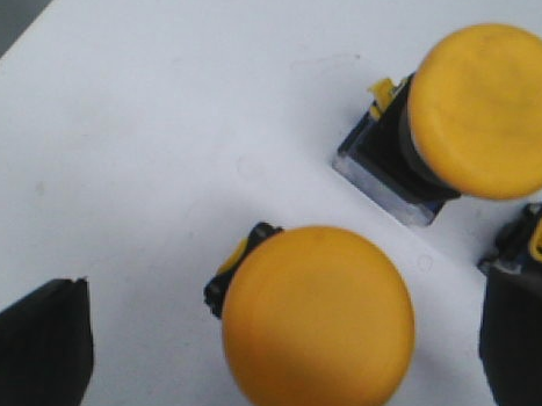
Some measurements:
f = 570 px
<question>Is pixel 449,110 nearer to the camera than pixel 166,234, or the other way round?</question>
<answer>pixel 449,110</answer>
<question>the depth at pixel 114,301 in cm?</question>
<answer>around 18.0 centimetres</answer>
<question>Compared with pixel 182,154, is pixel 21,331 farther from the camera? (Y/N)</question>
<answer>N</answer>
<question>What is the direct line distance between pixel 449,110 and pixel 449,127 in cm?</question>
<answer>around 0.3 centimetres</answer>
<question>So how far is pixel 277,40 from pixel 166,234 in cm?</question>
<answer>around 7.5 centimetres</answer>
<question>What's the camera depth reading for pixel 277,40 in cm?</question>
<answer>around 19.4 centimetres</answer>
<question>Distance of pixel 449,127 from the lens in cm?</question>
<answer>around 11.9 centimetres</answer>
